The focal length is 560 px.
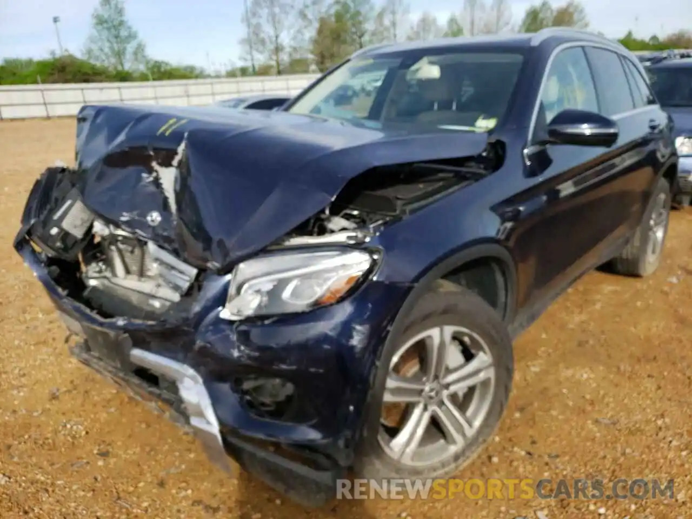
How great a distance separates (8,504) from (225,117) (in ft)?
5.88

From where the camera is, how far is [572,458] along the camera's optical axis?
2.38 metres

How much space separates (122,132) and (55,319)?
6.37 feet

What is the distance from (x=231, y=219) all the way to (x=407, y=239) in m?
0.59

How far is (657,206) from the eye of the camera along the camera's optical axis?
427 cm

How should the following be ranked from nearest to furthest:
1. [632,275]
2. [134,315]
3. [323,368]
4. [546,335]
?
[323,368] → [134,315] → [546,335] → [632,275]

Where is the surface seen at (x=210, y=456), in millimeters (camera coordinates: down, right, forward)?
(695, -480, 1977)

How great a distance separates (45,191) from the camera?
8.89 ft

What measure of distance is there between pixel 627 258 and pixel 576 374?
1.57 metres

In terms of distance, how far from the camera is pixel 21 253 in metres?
2.65

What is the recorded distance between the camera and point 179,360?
1.86 m

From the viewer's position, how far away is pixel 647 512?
82.0 inches

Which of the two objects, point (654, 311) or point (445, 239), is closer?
point (445, 239)

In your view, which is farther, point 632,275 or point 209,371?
point 632,275

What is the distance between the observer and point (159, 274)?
7.27 ft

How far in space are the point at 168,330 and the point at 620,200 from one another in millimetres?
2816

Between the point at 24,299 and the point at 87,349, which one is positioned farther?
the point at 24,299

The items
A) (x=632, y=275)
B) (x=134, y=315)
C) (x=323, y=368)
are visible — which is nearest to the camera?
(x=323, y=368)

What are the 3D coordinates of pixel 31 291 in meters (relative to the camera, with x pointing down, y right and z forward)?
(0.24, -2.36, 4.20)

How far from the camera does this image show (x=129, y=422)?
268cm

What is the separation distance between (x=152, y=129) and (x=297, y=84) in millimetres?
26721

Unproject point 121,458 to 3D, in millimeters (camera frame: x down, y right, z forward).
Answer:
(865, -978, 2439)

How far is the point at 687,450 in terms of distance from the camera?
93.9 inches
